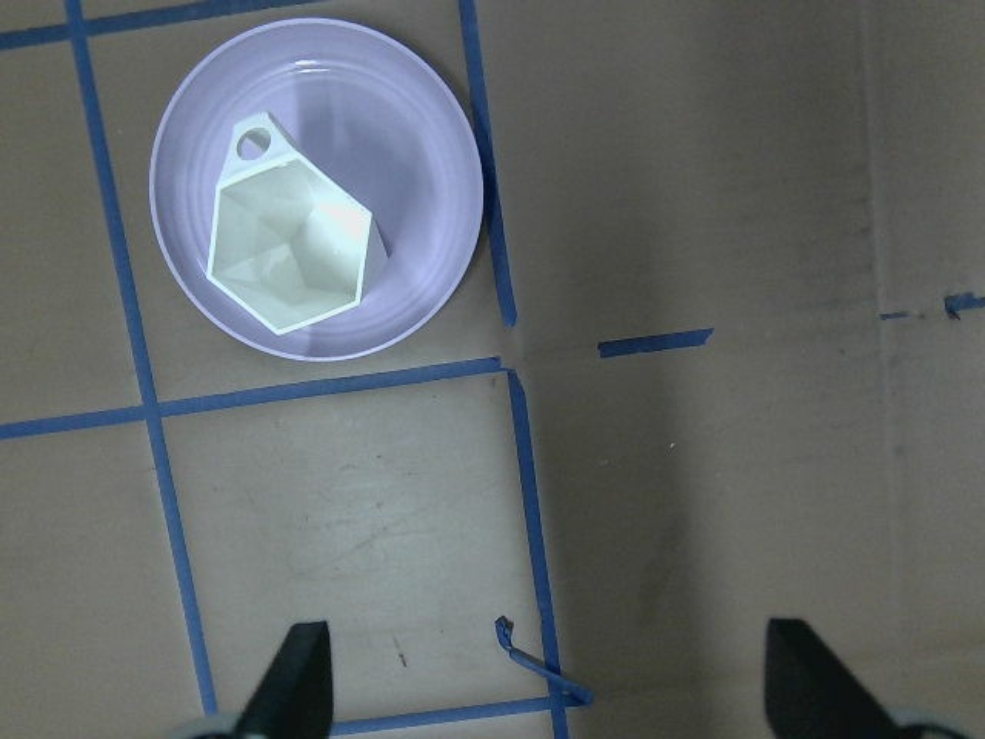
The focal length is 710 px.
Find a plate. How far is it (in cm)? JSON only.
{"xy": [367, 111], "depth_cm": 43.7}
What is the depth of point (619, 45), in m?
0.44
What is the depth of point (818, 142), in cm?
44.4
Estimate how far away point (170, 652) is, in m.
0.49
